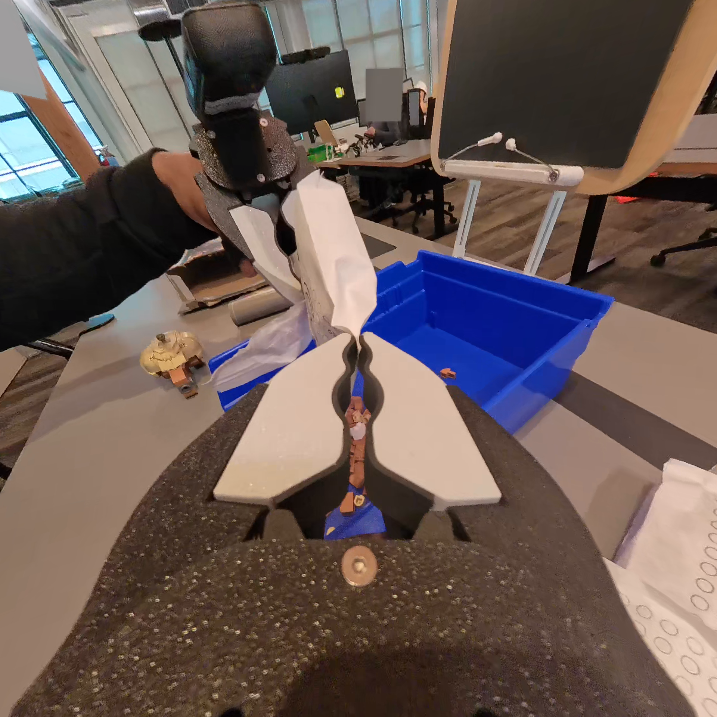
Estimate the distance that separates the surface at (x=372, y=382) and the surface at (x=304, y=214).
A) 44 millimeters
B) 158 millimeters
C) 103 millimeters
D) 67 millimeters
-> C)
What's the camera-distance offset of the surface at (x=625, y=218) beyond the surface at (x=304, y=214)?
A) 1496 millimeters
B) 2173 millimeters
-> B)
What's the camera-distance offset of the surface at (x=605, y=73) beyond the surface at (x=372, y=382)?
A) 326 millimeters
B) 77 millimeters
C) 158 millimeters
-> C)
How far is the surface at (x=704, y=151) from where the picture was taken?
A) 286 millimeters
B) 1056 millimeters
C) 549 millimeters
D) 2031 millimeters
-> B)
